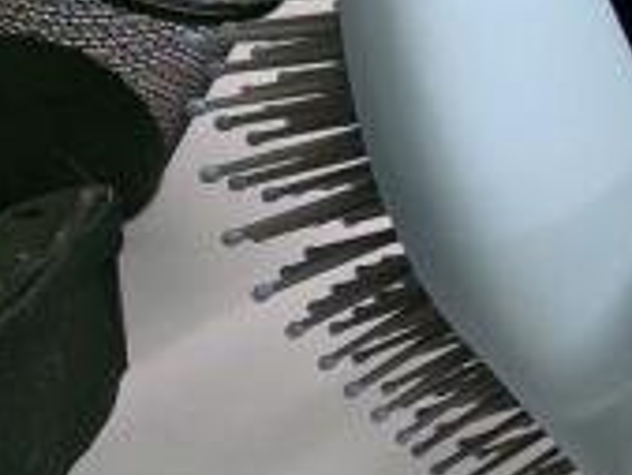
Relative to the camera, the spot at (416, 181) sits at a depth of 10.4 centimeters.
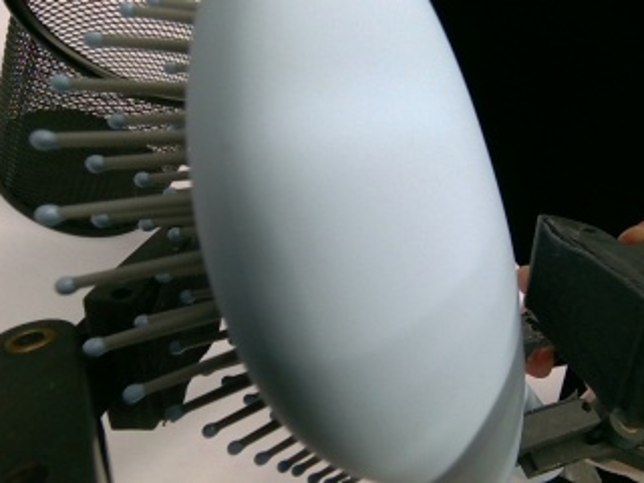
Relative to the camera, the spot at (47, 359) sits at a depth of 6.6 centimeters.
